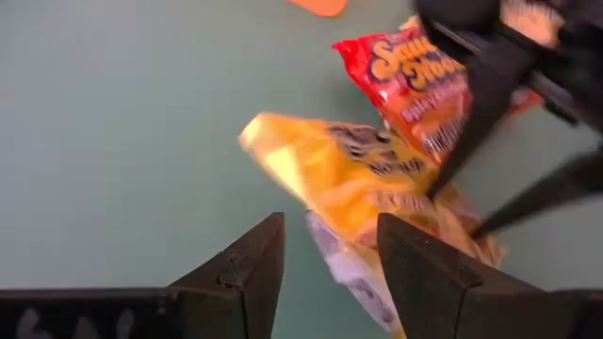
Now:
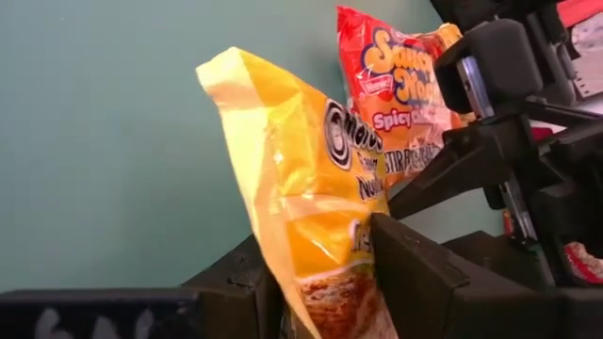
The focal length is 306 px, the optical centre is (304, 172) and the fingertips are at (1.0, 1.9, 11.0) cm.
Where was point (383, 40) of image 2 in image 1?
[382, 48]
